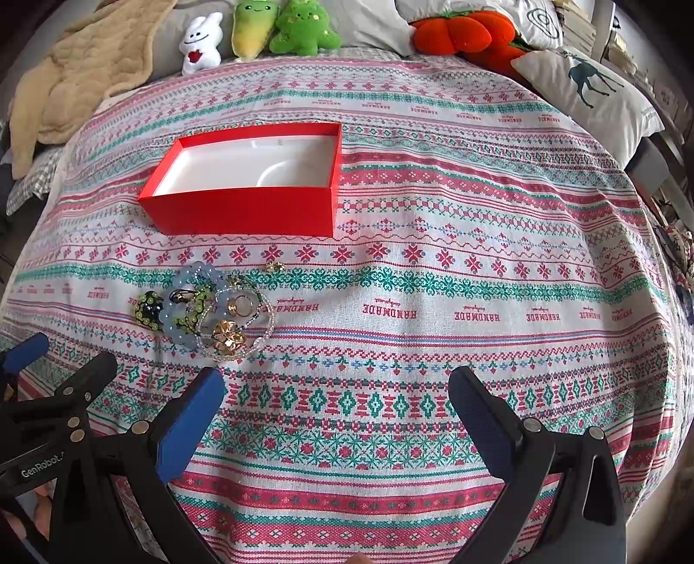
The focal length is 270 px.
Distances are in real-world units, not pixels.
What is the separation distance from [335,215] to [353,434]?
0.17m

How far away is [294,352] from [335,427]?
0.06 m

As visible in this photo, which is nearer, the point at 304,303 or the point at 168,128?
the point at 304,303

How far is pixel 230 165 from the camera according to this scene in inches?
8.82

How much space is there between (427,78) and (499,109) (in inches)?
5.52

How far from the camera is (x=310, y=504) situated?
13.0cm

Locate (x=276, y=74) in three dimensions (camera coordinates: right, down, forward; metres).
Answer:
(-0.109, -0.378, 0.336)

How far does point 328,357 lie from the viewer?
0.18m

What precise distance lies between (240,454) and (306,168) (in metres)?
0.23

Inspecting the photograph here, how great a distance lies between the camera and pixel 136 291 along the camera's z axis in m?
0.21

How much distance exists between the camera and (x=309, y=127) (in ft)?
0.73

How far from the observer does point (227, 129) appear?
0.726ft

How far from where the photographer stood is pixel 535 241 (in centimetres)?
23.0

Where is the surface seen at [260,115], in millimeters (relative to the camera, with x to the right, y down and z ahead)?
(-114, -253, 307)

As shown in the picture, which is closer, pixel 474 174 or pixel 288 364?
pixel 288 364

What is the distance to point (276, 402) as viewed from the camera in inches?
6.41

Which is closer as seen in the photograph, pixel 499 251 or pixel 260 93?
pixel 499 251
